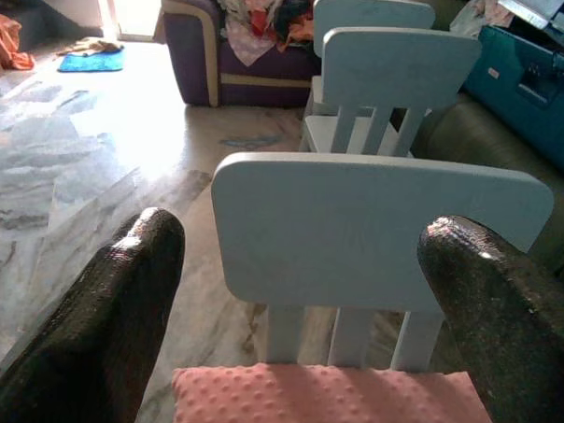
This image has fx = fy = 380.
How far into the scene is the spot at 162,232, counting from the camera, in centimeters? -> 8.7 centimeters
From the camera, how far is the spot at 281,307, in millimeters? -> 482 millimeters
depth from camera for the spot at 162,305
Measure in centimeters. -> 8.5 centimeters
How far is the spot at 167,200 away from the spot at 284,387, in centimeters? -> 98.4 centimeters
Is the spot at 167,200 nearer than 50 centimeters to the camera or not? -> no
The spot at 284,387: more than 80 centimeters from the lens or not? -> no
